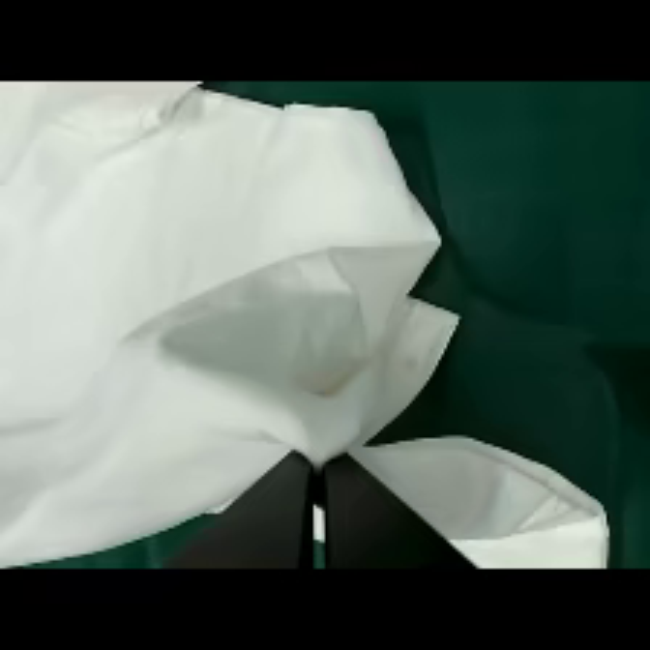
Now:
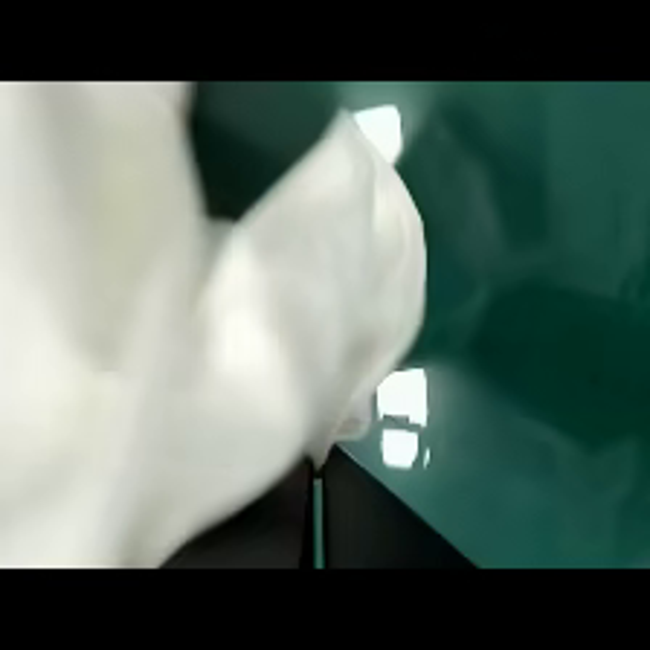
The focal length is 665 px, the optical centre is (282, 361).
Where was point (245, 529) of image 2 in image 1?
on the gripper
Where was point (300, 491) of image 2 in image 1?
on the gripper
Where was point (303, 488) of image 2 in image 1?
on the gripper
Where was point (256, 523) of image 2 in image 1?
on the gripper
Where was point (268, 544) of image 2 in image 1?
on the gripper
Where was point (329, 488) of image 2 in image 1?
on the gripper
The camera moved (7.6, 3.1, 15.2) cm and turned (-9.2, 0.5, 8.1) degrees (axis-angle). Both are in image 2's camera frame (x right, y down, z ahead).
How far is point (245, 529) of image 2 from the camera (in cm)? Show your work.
Same point in image 1: it moves with the camera, so can't triangulate
Depth: about 11.5 cm
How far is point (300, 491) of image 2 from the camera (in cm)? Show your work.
Same point in image 1: it moves with the camera, so can't triangulate
Depth: about 13.2 cm
